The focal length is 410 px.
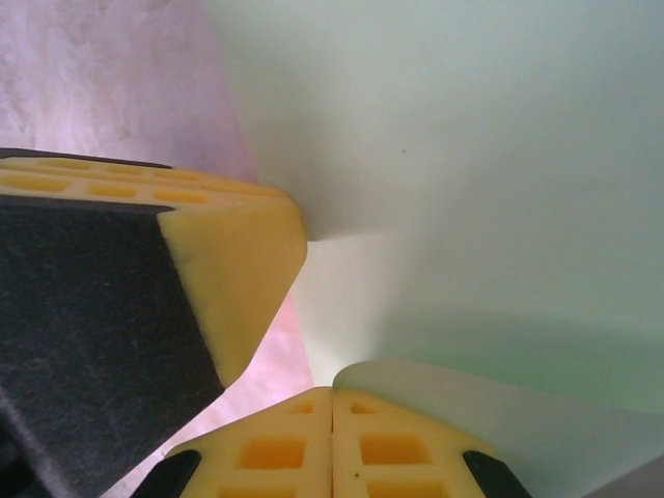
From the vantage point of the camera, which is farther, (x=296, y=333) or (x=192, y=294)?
(x=296, y=333)

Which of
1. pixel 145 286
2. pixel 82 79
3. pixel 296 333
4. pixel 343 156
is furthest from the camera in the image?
pixel 82 79

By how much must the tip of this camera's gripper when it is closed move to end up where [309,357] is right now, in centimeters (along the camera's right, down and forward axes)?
(-0.7, -0.6, 2.0)

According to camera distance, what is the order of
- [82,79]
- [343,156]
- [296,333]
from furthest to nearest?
[82,79], [296,333], [343,156]

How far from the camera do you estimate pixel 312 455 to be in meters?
0.062

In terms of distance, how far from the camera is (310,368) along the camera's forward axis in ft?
0.375

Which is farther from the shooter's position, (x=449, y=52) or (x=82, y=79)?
(x=82, y=79)

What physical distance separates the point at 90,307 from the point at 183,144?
8.6cm

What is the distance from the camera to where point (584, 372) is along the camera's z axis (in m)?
0.066

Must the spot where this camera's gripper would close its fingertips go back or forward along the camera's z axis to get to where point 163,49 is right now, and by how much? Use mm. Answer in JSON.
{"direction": "forward", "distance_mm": 31}

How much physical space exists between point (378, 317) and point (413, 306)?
0.41 inches

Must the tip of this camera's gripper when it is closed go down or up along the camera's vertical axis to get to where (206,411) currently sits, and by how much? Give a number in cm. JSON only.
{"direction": "down", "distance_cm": 3.1}

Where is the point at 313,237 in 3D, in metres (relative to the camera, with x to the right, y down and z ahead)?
(-0.005, -0.004, 0.100)

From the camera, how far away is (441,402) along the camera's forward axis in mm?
82

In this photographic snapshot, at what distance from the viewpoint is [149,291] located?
62mm

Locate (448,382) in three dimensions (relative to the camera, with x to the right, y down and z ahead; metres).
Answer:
(0.024, 0.026, 0.083)

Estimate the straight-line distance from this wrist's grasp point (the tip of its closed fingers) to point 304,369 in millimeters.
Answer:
25

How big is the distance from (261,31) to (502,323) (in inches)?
3.26

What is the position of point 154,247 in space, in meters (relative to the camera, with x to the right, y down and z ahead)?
(-0.027, -0.001, 0.061)

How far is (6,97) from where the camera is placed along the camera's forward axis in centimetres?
25.1

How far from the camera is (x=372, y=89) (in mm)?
79

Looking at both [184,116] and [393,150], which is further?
[184,116]

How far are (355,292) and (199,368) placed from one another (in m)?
0.040

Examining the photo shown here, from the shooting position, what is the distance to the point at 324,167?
0.093m

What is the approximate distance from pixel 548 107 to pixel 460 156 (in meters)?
0.015

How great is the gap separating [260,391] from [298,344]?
0.032 meters

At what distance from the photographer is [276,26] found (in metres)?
0.092
